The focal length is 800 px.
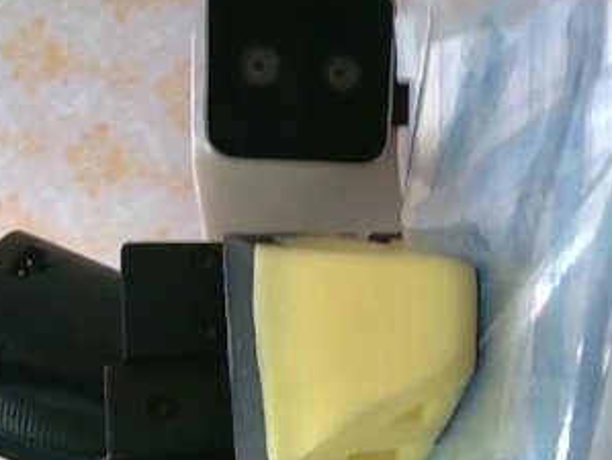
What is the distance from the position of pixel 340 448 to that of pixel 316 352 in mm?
13

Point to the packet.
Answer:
(574,338)

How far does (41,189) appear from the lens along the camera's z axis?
2.291 feet

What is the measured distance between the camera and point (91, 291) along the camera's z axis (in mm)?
240

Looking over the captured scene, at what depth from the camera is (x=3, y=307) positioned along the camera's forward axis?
23.2 centimetres

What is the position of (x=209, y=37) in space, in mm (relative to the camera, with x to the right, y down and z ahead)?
(-19, -39, 175)

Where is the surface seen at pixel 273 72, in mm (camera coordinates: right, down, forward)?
(-6, -33, 178)

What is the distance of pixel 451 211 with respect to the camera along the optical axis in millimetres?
111

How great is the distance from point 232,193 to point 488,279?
8.6 cm

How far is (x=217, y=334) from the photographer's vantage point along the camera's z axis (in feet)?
0.551

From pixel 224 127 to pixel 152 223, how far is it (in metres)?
0.527

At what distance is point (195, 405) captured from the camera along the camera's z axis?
16.6 centimetres

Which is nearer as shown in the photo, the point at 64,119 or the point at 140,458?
the point at 140,458

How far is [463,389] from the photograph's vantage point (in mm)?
101

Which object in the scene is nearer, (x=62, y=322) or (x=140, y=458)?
(x=140, y=458)

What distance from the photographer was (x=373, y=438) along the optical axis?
4.08 inches
